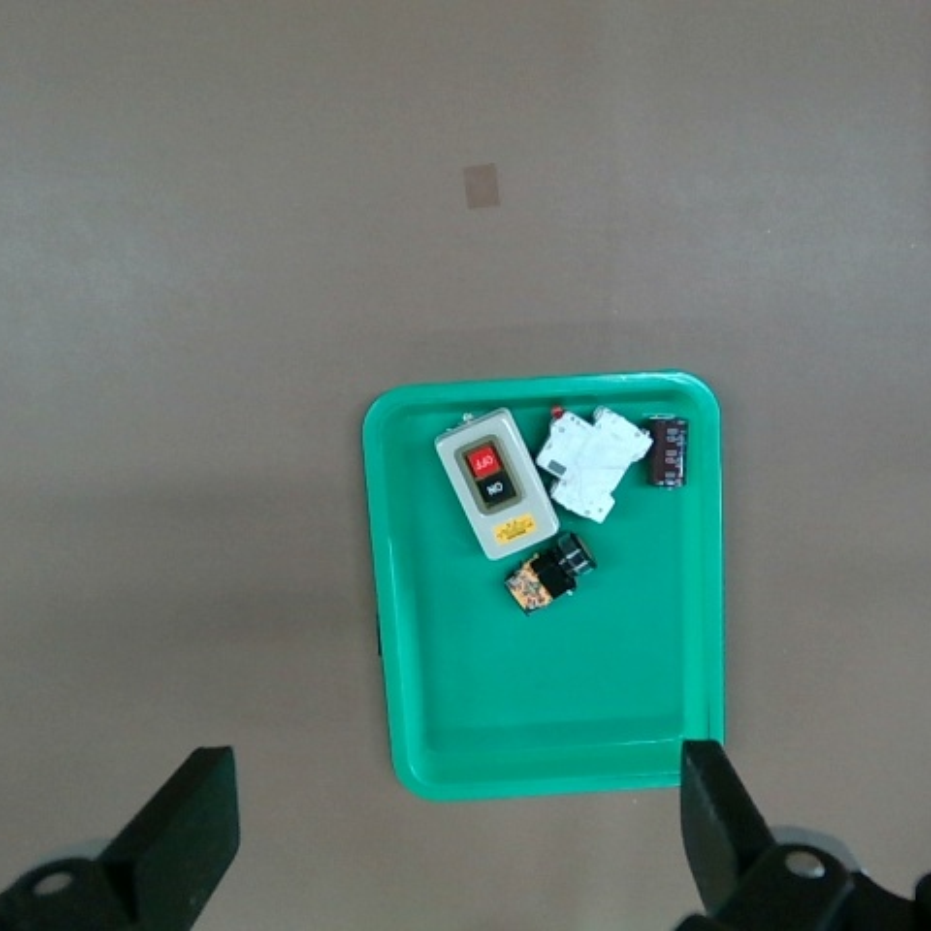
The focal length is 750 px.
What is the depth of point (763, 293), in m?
0.56
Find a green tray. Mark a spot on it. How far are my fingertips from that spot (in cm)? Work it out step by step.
Where the fingertips would meet: pixel (463, 758), depth ~ 16.4 cm
Green tray: pixel (553, 747), depth ~ 62.1 cm
Forward = object depth - fingertip depth = 62.1 - 16.4 = 45.7 cm
Right of the fingertips ~ 4.6 cm
Down from the fingertips ~ 16.4 cm
Total distance = sqrt(forward**2 + right**2 + down**2) = sqrt(45.7**2 + 4.6**2 + 16.4**2) = 48.8 cm
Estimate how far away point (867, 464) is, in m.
0.59
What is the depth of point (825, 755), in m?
0.63
